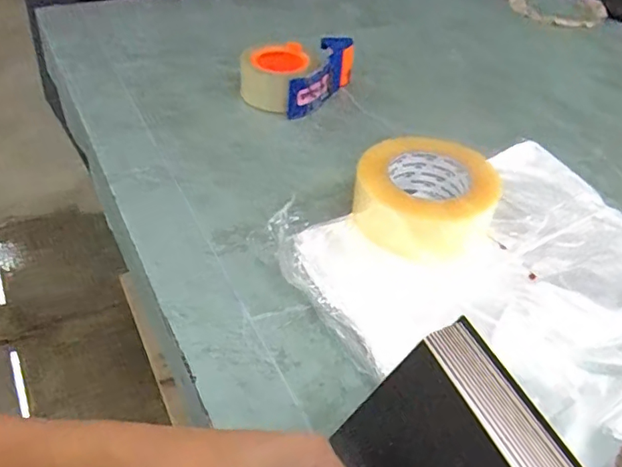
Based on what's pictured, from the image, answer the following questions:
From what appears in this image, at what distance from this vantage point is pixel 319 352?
0.434 metres

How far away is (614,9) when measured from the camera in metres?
1.111

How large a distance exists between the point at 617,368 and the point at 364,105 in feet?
1.675

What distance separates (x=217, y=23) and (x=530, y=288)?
85.0 centimetres

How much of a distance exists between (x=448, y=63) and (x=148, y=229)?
1.951 feet

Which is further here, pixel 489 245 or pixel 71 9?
pixel 71 9

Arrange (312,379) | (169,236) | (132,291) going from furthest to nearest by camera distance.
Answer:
(132,291), (169,236), (312,379)

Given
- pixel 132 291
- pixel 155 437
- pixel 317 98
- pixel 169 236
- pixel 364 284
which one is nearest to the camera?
pixel 155 437

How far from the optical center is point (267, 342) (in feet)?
1.475

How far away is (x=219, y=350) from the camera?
0.439 metres

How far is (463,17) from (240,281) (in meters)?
0.801

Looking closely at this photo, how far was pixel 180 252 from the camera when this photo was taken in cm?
51.9

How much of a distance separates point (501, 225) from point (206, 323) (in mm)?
301

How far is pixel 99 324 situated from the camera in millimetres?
1495

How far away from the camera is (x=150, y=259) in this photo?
1.657 ft

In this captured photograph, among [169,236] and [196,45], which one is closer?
[169,236]

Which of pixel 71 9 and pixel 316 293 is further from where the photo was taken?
pixel 71 9

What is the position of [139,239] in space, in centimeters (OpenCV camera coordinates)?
(-17.1, 0.6, 53.0)

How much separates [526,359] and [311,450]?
0.248 metres

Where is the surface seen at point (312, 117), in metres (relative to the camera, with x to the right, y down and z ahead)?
(0.001, -0.158, 0.722)

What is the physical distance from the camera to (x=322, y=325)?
45.5cm

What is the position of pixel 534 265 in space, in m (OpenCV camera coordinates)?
(0.209, 0.030, 0.499)

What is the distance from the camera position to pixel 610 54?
100.3 centimetres
